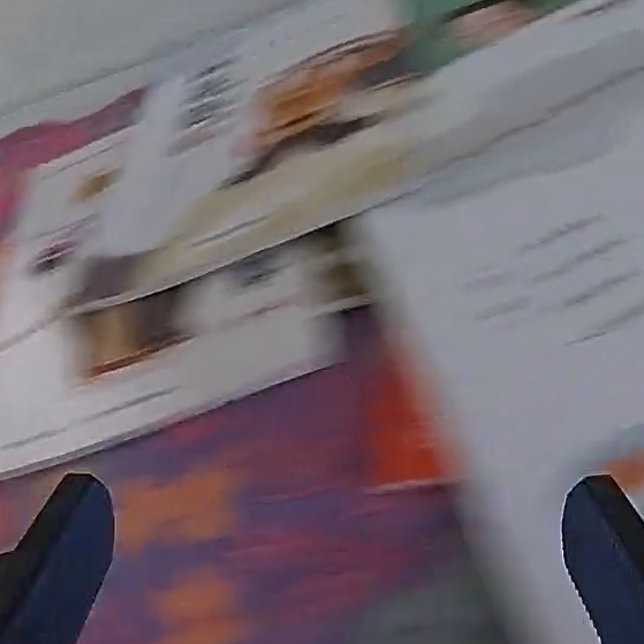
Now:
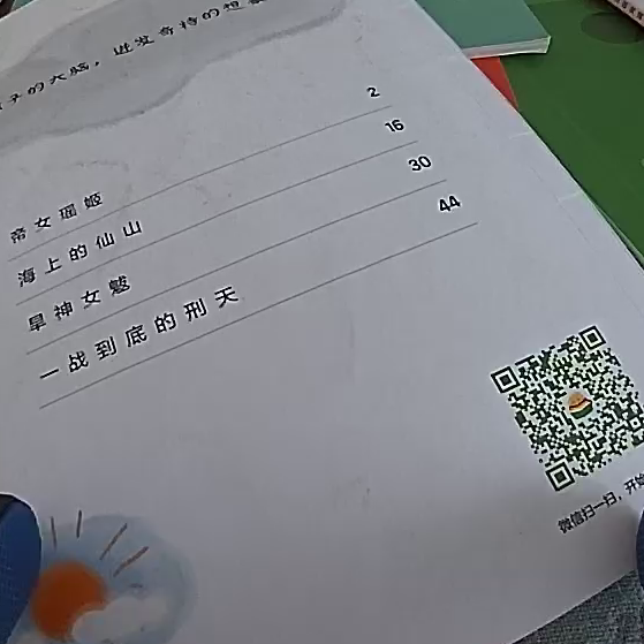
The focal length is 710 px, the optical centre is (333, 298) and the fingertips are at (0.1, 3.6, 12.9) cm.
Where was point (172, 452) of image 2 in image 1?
out of view
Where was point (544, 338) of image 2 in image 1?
out of view
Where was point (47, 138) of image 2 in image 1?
[529, 177]
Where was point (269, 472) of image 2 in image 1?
out of view
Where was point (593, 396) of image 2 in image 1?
out of view
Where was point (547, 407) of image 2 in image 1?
out of view
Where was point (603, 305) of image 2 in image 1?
out of view
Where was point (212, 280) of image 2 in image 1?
out of view
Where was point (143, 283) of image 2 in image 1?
[638, 275]
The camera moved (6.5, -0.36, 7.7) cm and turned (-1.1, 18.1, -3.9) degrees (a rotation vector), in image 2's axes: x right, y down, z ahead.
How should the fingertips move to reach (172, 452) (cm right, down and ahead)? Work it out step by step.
In image 1: out of view, so can't triangulate
Estimated depth ≈ 12.1 cm
Right of the camera = (x - centre x) * depth / focal length = (172 - 333) * 12.1 / 710 = -2.7 cm
Down from the camera = (y - centre y) * depth / focal length = (452 - 298) * 12.1 / 710 = 2.6 cm
Offset = (right, down, depth) - fingertips = (-2.7, 2.6, 12.1) - (0.1, 3.6, 12.9) = (-2.8, -1.0, -0.8) cm
Is that point where the fingertips would close? maybe
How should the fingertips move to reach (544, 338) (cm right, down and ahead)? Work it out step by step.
In image 1: out of view, so can't triangulate
Estimated depth ≈ 12.8 cm
Right of the camera = (x - centre x) * depth / focal length = (544 - 333) * 12.8 / 710 = 3.8 cm
Down from the camera = (y - centre y) * depth / focal length = (338 - 298) * 12.8 / 710 = 0.7 cm
Offset = (right, down, depth) - fingertips = (3.8, 0.7, 12.8) - (0.1, 3.6, 12.9) = (3.7, -2.9, -0.1) cm
Is that point where the fingertips would close? no
